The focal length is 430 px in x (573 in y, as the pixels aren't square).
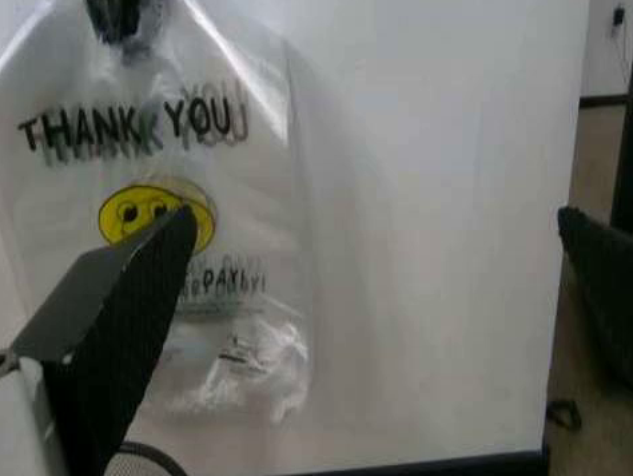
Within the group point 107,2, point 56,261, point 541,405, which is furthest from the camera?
point 541,405

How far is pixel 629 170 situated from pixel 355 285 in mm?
691

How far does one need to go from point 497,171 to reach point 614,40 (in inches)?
104.16

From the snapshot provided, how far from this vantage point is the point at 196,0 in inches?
17.34

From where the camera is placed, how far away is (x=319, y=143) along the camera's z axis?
0.510m

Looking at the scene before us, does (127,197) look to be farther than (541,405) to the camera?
No

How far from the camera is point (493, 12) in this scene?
47.2 cm

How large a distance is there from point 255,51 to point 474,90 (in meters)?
0.254

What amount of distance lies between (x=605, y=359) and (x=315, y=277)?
2.175ft

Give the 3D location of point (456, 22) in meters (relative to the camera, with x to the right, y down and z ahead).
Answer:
(0.157, -0.182, 0.474)

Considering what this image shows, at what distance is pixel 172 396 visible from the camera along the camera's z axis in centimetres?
53.0

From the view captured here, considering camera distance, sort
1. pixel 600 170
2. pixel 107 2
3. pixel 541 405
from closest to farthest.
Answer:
1. pixel 107 2
2. pixel 541 405
3. pixel 600 170

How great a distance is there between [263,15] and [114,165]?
0.673 ft

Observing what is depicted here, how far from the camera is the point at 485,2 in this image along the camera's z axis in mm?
469

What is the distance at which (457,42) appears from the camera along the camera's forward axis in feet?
1.576

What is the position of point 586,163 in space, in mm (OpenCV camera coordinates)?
(1204, -247, 1868)

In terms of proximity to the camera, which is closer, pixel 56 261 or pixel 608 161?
pixel 56 261

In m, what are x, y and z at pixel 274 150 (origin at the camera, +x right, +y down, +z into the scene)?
(-0.042, -0.066, 0.432)

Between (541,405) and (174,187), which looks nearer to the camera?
(174,187)

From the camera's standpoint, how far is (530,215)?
1.773ft

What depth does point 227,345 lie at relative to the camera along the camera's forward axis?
0.515 metres

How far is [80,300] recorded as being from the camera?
85 mm

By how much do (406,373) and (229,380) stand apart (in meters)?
0.243
